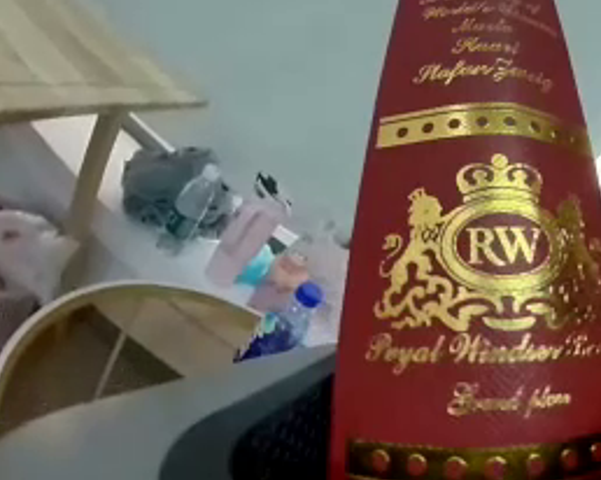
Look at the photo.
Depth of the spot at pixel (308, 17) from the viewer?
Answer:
approximately 0.788 m
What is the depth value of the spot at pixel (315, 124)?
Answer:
approximately 0.881 m
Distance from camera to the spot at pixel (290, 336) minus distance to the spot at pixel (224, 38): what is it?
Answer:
approximately -0.289 m
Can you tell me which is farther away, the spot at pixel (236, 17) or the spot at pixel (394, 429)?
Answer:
the spot at pixel (236, 17)
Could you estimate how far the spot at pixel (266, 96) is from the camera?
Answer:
approximately 0.886 m
